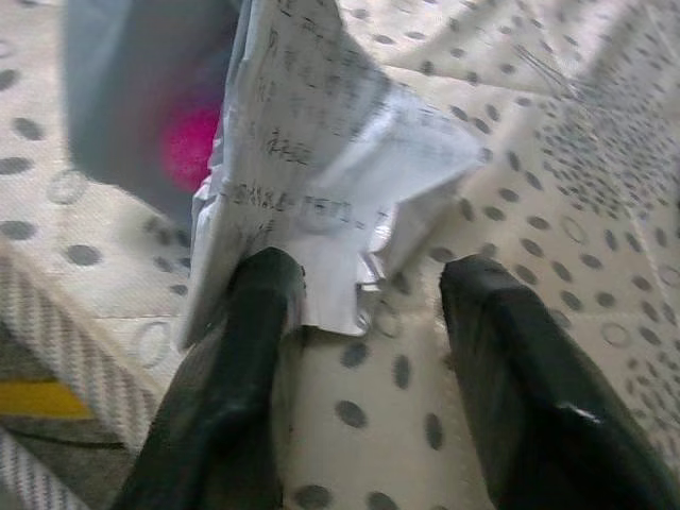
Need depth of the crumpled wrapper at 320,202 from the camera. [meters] About 0.118 m.
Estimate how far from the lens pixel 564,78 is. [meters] About 0.205 m from the camera.
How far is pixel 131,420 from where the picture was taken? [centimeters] Maybe 9.5 cm.
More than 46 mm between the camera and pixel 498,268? yes
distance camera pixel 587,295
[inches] 5.9 in, roughly.
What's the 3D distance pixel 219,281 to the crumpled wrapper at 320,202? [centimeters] About 3.9 cm, straight-line.
